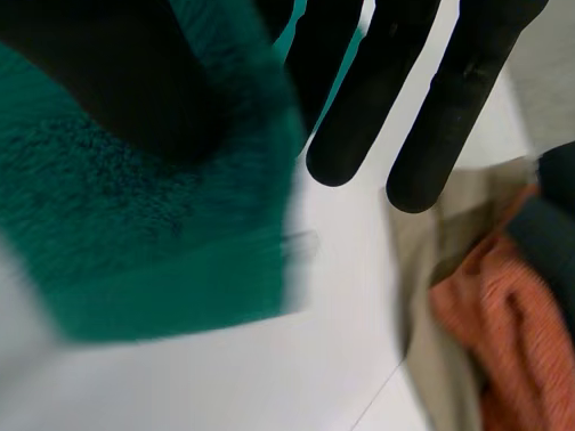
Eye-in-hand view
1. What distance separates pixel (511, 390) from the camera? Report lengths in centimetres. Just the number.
26.1
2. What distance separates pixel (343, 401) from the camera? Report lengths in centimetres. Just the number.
26.5
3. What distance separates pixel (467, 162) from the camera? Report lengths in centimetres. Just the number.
45.0
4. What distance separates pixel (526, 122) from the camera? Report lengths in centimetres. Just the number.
62.4
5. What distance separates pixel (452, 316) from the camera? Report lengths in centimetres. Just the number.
28.1
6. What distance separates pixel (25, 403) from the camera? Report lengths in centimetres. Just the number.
15.3
